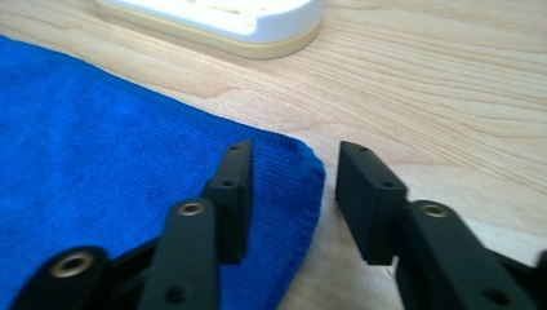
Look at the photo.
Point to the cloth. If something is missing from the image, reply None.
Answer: <97, 129>
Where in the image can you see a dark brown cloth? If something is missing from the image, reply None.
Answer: None
